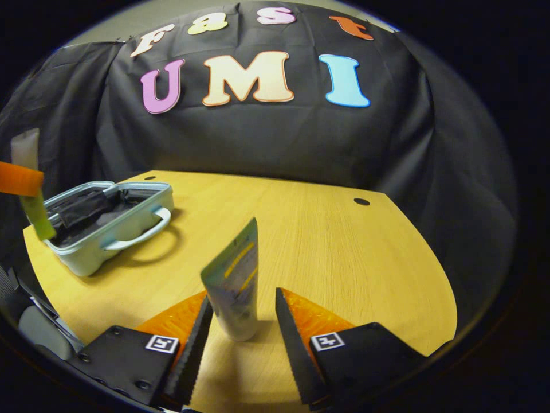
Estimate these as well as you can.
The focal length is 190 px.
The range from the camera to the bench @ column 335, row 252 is 32.6 cm.
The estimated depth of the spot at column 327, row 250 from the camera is 33.3 cm.
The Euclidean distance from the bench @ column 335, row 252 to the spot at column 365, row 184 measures 49.7 cm.
